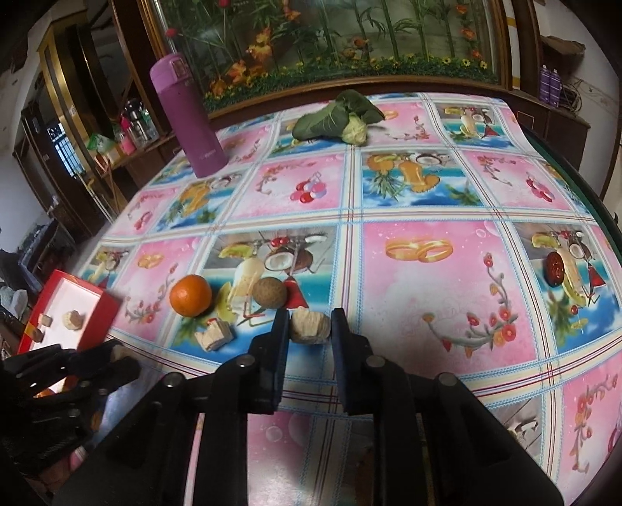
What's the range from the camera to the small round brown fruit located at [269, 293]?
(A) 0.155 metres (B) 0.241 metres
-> A
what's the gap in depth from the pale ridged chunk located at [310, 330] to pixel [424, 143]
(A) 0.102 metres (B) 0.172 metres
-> B
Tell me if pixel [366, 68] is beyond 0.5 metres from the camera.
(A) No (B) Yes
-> B
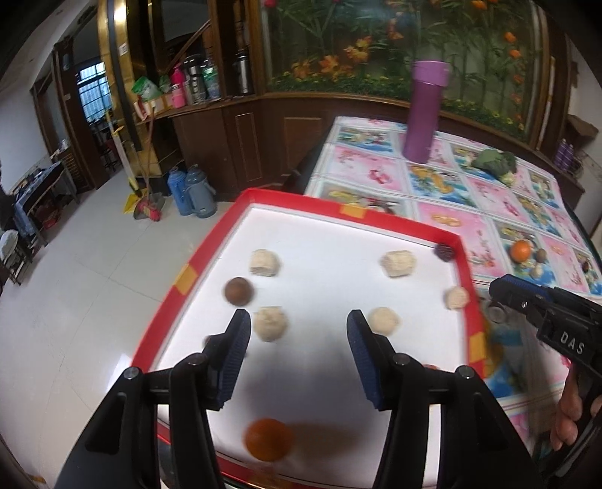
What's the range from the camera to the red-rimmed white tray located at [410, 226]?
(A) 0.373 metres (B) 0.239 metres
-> B
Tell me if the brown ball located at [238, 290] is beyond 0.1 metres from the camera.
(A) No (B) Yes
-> B
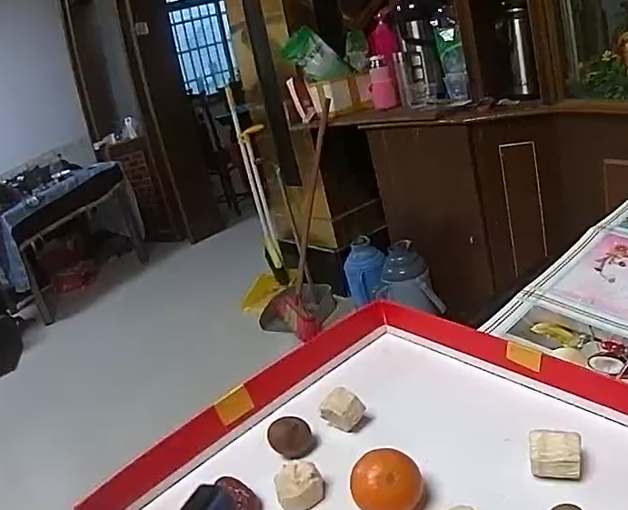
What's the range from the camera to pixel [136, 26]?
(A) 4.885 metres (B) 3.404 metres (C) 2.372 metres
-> B
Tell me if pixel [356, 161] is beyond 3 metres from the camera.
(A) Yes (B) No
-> B
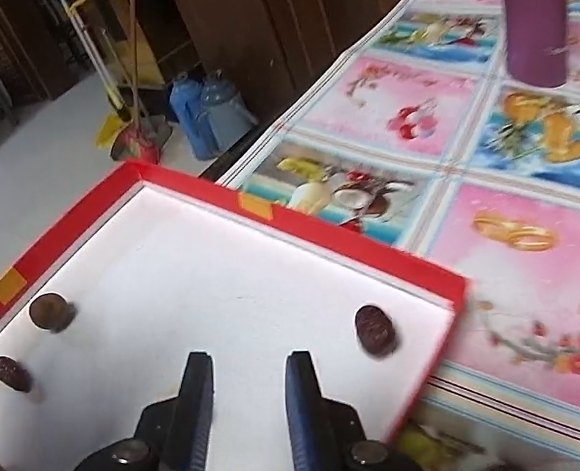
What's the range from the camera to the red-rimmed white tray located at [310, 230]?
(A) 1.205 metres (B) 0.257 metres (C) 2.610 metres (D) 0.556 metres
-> B
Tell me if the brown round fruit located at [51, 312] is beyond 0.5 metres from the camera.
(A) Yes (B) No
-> B
